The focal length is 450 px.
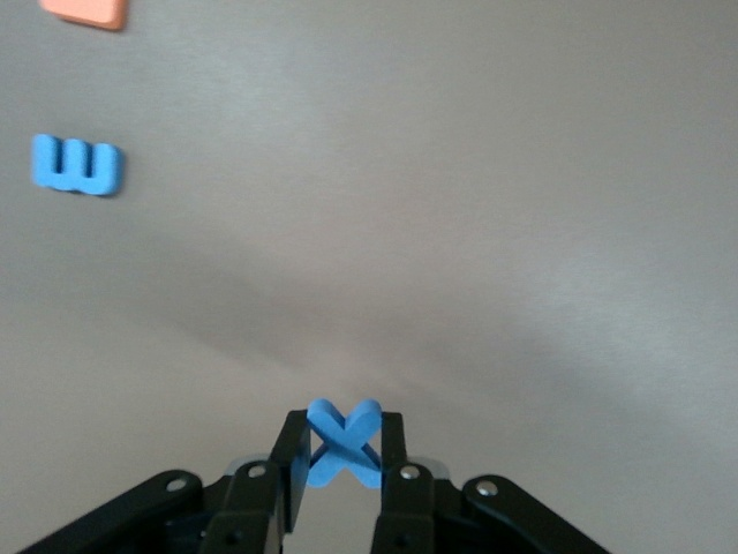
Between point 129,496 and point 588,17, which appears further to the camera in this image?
point 588,17

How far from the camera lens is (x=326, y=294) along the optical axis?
225mm

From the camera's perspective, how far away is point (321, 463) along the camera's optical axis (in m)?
0.151

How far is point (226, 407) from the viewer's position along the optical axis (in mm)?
234

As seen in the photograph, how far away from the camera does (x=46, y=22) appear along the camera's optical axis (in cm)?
20.2

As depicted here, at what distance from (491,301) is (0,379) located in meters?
0.257

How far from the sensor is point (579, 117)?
0.213 meters

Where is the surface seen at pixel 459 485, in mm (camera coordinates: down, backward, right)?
(112, -244, 48)

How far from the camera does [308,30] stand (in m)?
0.205

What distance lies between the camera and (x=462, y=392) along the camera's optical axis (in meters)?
0.235

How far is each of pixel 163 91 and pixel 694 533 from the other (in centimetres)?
36.7

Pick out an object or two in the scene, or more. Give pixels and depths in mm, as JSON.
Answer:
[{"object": "loose blue letter", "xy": [75, 165], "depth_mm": 205}]

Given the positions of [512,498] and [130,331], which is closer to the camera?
[512,498]

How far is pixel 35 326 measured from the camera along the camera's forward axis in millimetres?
226

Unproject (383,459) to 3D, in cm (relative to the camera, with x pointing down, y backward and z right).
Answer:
(5.1, -12.7, 0.3)

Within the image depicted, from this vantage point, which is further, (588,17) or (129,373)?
(129,373)

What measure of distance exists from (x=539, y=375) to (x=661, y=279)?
79mm

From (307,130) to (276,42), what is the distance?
0.042 meters
